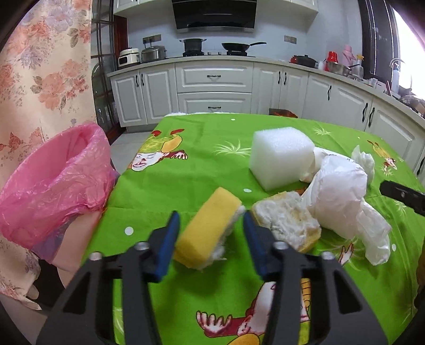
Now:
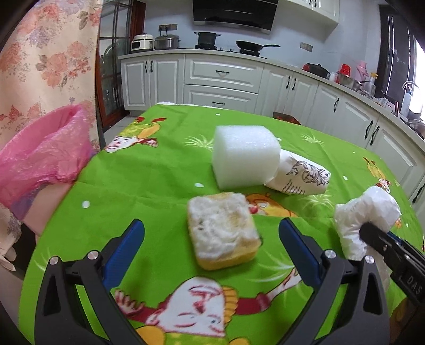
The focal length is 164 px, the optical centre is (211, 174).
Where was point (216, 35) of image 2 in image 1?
[201, 40]
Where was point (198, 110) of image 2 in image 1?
[212, 117]
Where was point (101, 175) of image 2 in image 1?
[136, 196]
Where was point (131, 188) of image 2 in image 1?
[178, 205]
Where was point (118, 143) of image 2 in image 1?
[144, 160]
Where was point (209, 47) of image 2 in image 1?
[196, 53]
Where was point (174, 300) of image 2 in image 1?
[259, 303]
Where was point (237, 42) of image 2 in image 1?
[223, 44]
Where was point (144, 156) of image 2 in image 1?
[179, 169]
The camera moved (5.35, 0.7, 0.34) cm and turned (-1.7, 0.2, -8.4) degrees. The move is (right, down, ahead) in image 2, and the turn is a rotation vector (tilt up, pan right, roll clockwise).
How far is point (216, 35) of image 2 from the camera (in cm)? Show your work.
Same point in image 1: (201, 40)
Lens distortion: too large to triangulate
Depth ~ 125.4 cm
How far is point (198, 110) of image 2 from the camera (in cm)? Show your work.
Same point in image 1: (212, 117)
Lens distortion: too large to triangulate
Depth ~ 37.5 cm
